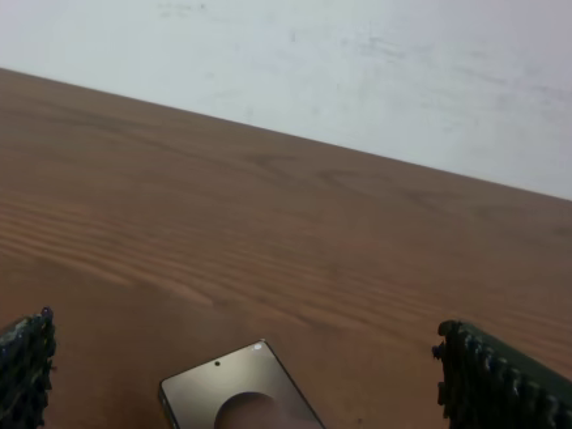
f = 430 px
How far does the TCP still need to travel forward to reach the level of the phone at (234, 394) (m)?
Around 0.103 m.
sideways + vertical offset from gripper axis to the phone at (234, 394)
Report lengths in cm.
Left 1.3 cm / down 14.5 cm.
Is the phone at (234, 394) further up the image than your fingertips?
No.
